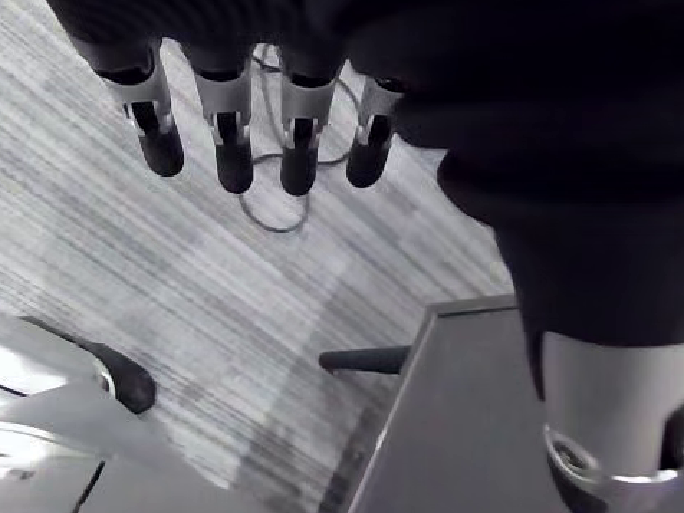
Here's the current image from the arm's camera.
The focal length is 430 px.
**Question:** Give me the depth of the point at (568, 417). [centimeters]
**Answer:** 6.3 centimetres.

**Question:** Depth of the point at (140, 326) from the viewer, in centimeters?
**Answer:** 58.6 centimetres.

**Question:** Distance of the point at (259, 117) from the lens, in centimeters?
**Answer:** 71.9 centimetres.

**Question:** Which has the lower depth value, the point at (256, 273) or the point at (464, 232)?
**Answer:** The point at (256, 273).

**Question:** Find the distance between the point at (525, 497) and the camera. [centimeters]
**Answer:** 29.2 centimetres.

**Question:** What distance separates the point at (259, 117) from the point at (140, 326), in centimeters?
**Answer:** 38.3 centimetres.

